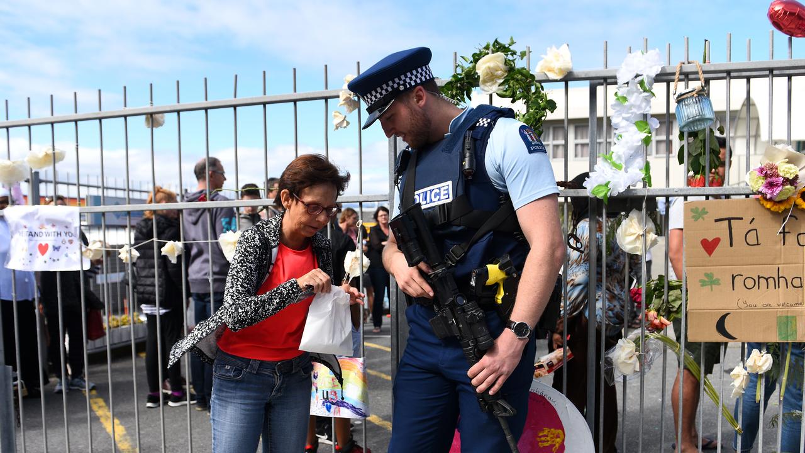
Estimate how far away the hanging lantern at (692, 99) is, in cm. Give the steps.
Edge pixels: (680, 62), (699, 131)
Real span ≈ 31.0 cm
Apparent span = √((699 - 680)² + (131 - 62)²) = 72 px
Focal length ≈ 590 px
Distance = focal length × real span / apparent span = 590 × 31.0 / 72 = 254.0 cm
